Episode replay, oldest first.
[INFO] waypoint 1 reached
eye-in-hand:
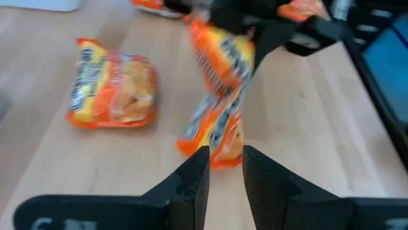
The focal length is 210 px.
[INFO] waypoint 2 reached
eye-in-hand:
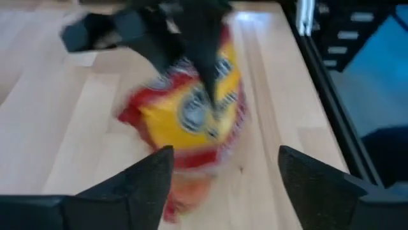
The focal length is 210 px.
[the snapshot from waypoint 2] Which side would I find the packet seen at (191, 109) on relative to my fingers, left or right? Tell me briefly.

Left, that's it.

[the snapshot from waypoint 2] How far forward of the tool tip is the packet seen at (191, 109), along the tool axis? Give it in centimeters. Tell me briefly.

Roughly 4.6 cm ahead of the tips.

